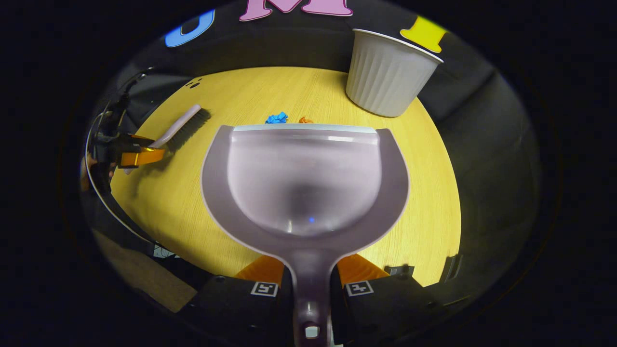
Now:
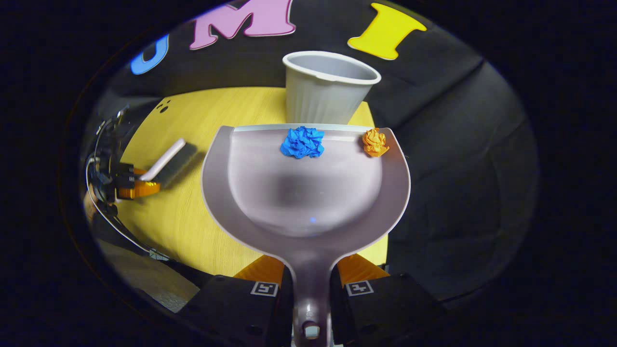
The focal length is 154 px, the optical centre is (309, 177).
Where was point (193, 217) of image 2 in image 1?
hidden
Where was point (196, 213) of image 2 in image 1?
hidden
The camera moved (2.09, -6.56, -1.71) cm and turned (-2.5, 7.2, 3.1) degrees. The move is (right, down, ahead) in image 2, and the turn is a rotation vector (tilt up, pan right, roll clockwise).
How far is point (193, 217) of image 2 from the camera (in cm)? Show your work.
In image 1: hidden, so can't triangulate
Depth by eye ≈ 26.6 cm
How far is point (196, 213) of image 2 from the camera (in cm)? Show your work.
In image 1: hidden, so can't triangulate
Depth by eye ≈ 27.2 cm
